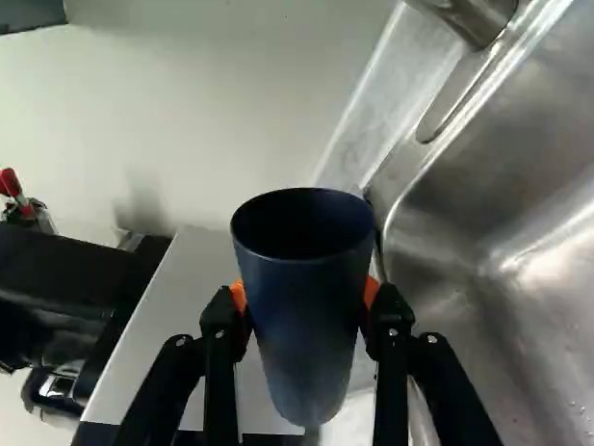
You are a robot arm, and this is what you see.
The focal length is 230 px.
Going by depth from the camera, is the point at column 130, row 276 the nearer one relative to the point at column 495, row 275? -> Nope
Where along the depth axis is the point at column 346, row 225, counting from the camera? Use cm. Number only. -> 16.6
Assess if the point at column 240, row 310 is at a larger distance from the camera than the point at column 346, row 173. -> Nope
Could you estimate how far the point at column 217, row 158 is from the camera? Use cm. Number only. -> 47.5
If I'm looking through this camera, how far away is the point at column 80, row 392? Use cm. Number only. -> 29.5
